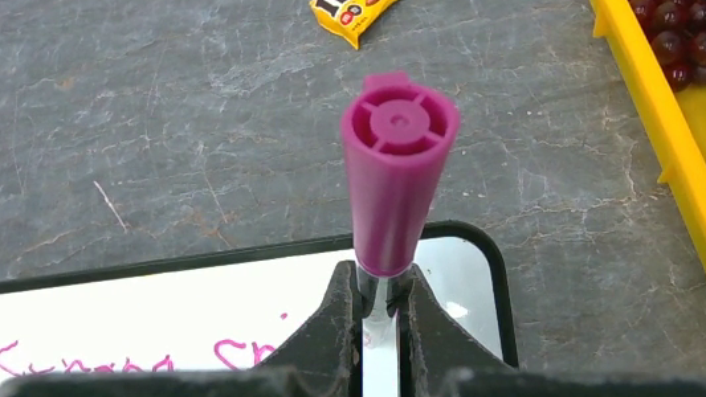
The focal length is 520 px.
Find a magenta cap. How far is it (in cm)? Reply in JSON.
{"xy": [395, 170], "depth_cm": 6.0}
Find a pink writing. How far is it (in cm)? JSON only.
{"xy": [88, 361], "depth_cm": 23.6}
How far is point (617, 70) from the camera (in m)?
0.371
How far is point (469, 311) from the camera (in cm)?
19.9
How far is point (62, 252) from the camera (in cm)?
42.1
